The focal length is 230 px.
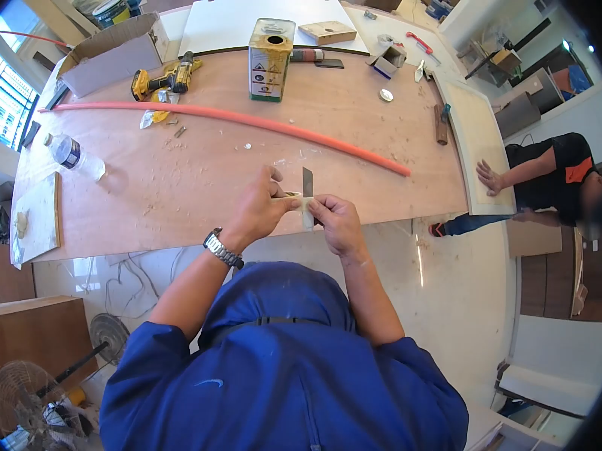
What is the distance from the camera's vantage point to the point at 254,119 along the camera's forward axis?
63.3 cm

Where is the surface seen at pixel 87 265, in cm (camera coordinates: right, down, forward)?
(-153.0, 28.5, 111.7)

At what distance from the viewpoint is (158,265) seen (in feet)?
3.990

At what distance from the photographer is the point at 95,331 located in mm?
1068

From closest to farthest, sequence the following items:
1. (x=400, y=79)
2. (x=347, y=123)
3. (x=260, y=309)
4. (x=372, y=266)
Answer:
(x=260, y=309), (x=372, y=266), (x=347, y=123), (x=400, y=79)

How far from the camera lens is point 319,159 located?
0.654m

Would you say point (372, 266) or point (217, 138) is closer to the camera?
point (372, 266)

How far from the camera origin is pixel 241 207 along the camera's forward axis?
341 mm

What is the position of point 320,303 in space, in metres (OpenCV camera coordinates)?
(0.030, 0.119, 0.338)

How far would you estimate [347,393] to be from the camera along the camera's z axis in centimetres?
18.1

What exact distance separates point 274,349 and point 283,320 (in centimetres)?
6.9

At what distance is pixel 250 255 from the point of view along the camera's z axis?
4.453 feet

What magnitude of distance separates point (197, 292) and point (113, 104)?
783 mm

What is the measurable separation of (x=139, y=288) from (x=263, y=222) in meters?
1.334

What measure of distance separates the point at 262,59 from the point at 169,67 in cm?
41.5

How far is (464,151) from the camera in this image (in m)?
0.754

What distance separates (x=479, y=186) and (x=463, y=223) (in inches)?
28.08

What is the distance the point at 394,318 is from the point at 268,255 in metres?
1.068

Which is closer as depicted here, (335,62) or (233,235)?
(233,235)

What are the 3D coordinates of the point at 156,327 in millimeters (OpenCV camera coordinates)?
(-189, 136, 242)

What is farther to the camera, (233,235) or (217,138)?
(217,138)

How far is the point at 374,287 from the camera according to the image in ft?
1.234

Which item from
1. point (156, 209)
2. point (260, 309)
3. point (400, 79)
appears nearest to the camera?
point (260, 309)
